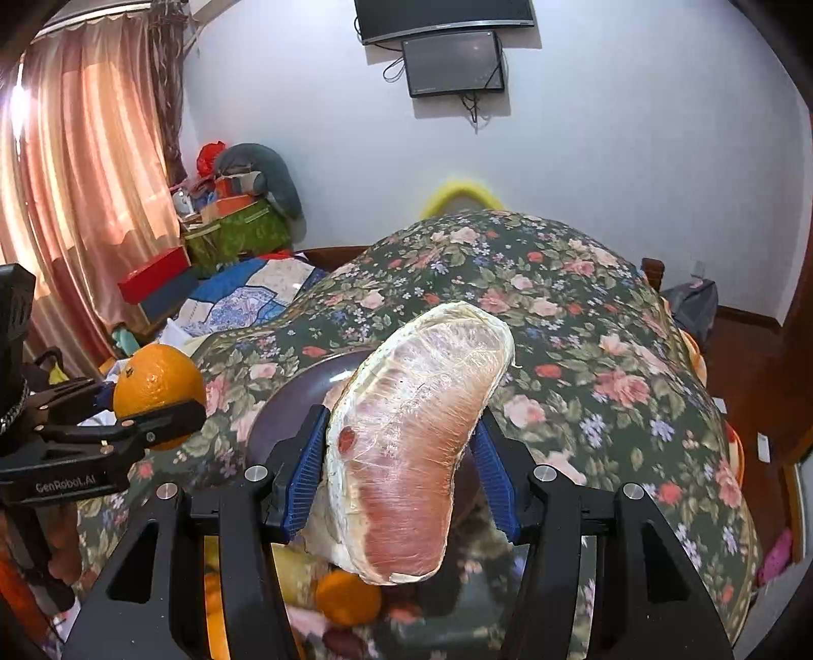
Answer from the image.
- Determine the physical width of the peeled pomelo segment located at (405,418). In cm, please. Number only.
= 4.7
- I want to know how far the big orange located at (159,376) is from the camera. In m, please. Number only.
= 0.134
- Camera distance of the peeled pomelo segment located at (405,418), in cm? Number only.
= 10.2
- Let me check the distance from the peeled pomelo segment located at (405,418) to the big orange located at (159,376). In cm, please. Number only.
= 13.6
